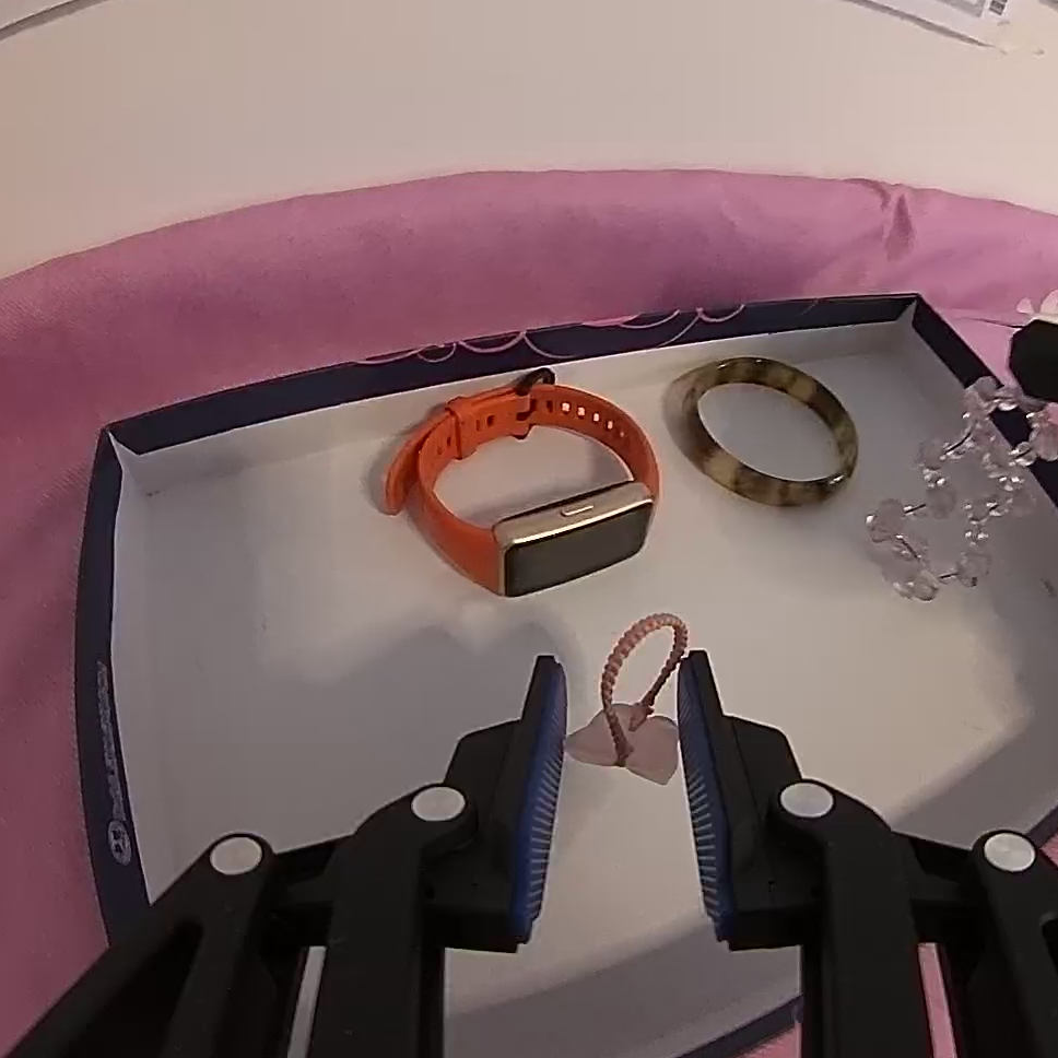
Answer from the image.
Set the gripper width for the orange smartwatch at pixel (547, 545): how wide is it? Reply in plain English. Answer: Approximately 2.6 inches.
